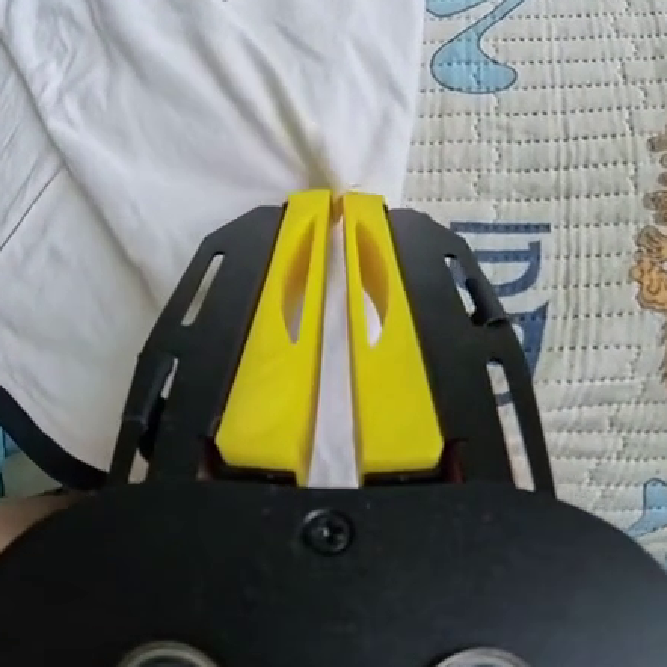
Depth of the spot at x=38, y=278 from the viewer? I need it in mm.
349 mm

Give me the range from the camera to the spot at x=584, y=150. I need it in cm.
22.2 cm

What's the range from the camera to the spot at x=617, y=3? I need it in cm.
19.5 cm

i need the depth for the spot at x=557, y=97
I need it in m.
0.223 m

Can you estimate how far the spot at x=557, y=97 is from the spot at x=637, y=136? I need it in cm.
5.9 cm

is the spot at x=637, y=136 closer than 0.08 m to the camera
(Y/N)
N

